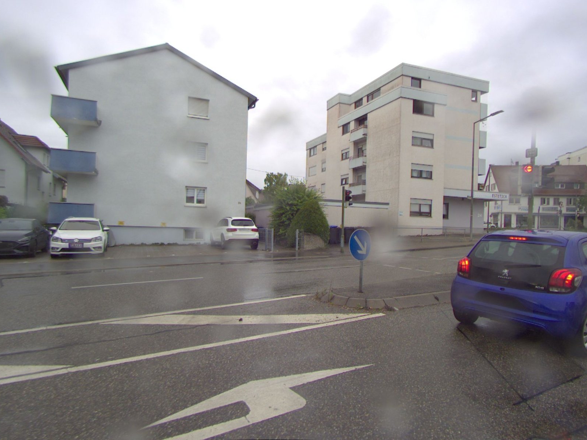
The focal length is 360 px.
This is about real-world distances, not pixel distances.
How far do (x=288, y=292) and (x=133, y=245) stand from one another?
9356 mm

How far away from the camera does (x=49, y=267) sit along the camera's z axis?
10099 mm

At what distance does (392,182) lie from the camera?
108 feet

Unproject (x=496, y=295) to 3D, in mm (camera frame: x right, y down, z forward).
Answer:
(2633, 944, 4850)

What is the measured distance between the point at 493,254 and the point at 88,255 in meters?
13.2

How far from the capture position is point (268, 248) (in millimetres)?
18108

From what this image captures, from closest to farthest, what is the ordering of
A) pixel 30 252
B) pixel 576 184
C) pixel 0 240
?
1. pixel 0 240
2. pixel 30 252
3. pixel 576 184

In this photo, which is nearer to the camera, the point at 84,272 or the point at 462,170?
the point at 84,272

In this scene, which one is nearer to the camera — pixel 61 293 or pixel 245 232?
pixel 61 293

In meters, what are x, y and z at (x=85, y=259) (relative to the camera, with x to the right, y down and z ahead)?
(-7.35, 1.35, 12.36)

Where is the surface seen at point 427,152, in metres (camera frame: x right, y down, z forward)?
(12.22, -5.90, 33.72)

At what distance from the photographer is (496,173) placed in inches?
2995

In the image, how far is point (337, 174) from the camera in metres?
41.8

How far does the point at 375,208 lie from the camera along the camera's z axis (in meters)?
23.5

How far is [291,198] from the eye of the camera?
20156mm

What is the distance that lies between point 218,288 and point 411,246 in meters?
11.6

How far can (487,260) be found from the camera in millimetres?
5096

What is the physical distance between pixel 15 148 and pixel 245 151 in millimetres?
22693

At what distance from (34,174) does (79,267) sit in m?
29.2

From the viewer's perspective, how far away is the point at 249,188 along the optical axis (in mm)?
67100

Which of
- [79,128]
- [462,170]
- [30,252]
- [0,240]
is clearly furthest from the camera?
[462,170]

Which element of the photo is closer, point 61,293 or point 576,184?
point 61,293

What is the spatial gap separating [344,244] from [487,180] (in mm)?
82544
